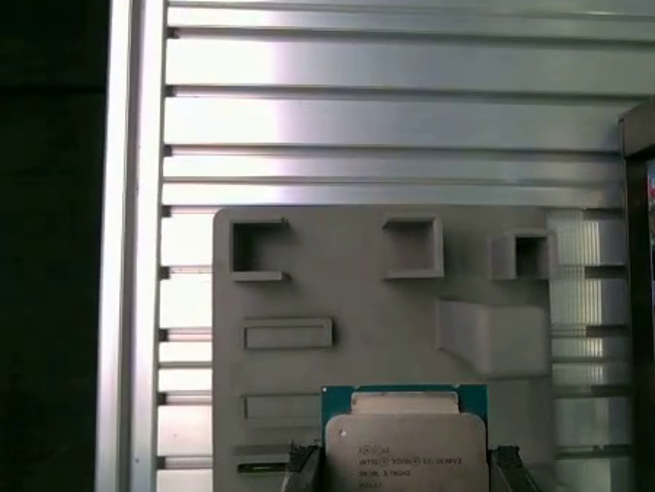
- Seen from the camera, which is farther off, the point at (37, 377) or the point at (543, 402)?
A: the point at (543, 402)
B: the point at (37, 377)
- B: the point at (37, 377)
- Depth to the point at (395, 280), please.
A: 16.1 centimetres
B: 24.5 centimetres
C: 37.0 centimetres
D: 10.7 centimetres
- C: 37.0 centimetres
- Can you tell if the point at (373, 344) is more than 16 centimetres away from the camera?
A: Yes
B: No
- A: Yes
